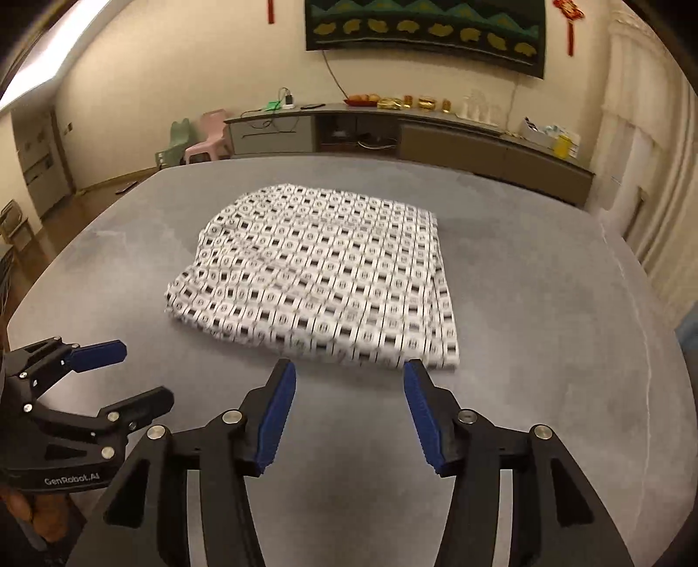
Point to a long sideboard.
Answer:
[436, 140]

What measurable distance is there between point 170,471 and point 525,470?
9.9cm

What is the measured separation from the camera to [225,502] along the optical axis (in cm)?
4.1

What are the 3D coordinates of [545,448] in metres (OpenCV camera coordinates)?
(0.055, 0.043, 0.051)

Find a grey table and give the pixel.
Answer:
[545, 305]

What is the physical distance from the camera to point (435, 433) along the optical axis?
0.07m

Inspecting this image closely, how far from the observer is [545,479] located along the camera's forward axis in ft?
0.13

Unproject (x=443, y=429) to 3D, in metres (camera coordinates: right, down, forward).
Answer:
(0.028, 0.040, 0.069)

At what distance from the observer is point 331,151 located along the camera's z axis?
1.53 m

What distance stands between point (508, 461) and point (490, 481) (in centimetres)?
1.8

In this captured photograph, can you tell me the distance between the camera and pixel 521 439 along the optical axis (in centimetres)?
6.0

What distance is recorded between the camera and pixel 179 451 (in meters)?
0.06

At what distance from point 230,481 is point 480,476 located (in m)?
0.06

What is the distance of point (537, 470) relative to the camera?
0.147ft

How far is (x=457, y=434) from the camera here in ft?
0.22
